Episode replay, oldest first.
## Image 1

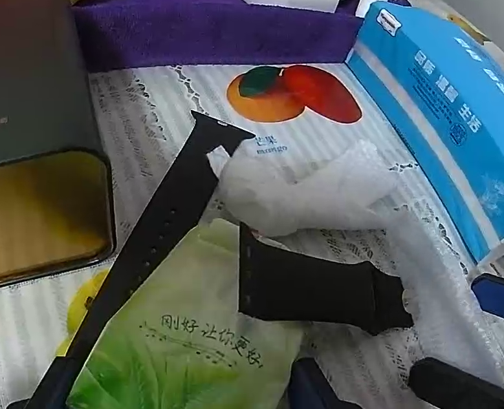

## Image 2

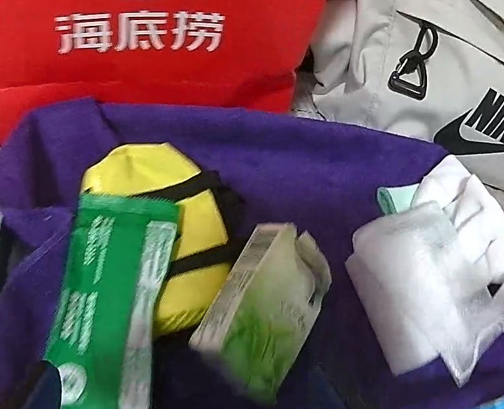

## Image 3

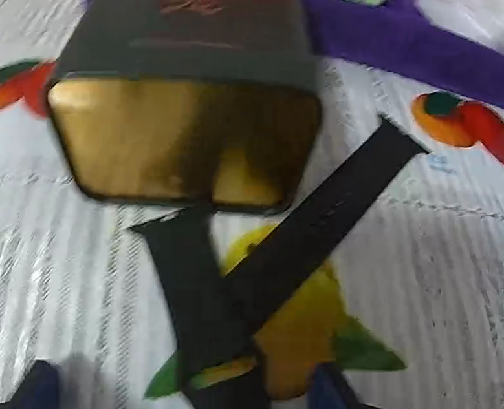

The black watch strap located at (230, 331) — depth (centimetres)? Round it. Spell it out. Twelve centimetres.
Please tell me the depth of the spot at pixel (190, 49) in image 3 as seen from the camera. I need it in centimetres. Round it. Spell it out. Ten centimetres.
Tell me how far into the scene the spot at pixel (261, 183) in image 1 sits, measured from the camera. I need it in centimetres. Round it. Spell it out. Sixteen centimetres.
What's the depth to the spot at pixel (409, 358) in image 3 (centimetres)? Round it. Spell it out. Thirteen centimetres.
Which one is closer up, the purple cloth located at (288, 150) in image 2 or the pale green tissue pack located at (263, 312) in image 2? The pale green tissue pack.
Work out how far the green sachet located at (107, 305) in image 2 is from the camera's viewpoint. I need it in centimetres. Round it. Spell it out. Seventeen centimetres.
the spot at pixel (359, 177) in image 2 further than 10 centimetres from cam Yes.
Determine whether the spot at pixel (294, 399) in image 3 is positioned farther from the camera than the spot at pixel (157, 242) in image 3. No.
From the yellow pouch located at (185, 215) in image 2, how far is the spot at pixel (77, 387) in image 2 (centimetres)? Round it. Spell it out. Eleven centimetres.
